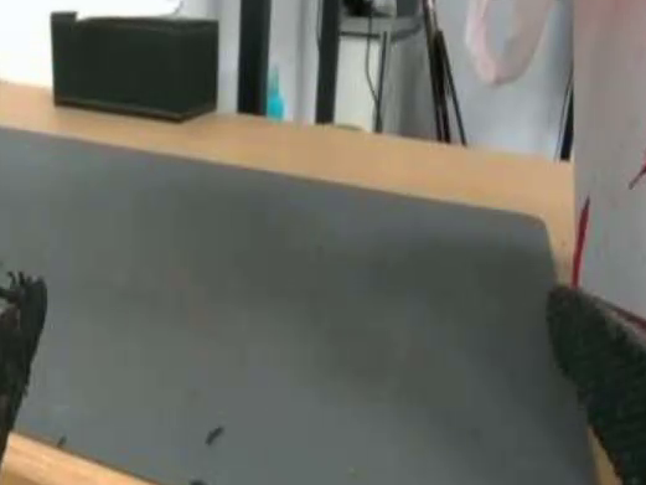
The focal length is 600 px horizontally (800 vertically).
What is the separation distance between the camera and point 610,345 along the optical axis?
115 mm

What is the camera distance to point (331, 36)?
1580 mm

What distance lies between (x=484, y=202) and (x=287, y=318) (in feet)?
1.011

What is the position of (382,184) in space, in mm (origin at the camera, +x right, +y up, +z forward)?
(58, 44, 634)

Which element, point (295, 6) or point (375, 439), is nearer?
point (375, 439)

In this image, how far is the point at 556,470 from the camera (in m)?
0.266

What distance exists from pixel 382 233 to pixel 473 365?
17.7 centimetres

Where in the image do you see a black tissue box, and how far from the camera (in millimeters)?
(133, 66), 790 millimeters

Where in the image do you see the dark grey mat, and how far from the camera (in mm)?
[150, 285], 384 mm

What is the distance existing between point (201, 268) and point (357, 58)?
5.650 feet

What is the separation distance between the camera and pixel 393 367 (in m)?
0.327

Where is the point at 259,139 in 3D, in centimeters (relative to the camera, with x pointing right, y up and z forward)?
(-8.0, 9.4, 74.9)

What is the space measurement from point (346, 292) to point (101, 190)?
25.7 centimetres

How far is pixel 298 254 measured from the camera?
0.448 m

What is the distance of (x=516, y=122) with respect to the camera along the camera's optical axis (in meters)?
3.175

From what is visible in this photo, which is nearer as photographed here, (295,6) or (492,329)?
(492,329)

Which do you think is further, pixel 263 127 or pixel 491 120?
pixel 491 120

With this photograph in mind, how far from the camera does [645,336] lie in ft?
0.352

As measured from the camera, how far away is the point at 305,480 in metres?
0.245
